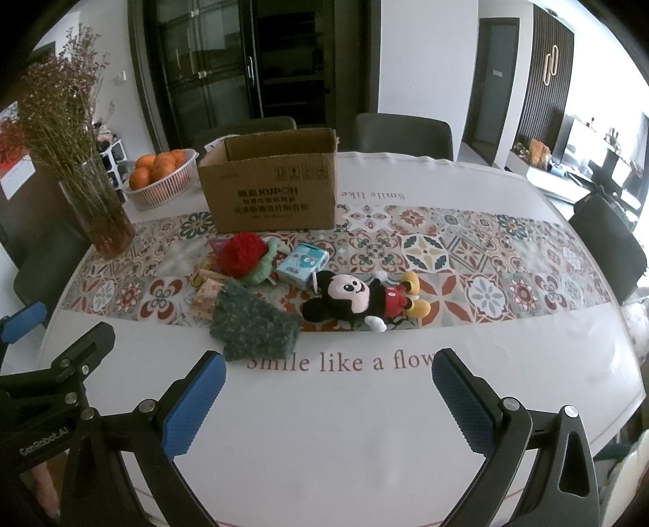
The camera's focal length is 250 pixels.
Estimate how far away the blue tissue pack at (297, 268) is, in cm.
40.2
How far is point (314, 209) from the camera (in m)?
0.424
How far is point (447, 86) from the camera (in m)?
1.066
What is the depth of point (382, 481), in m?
0.207
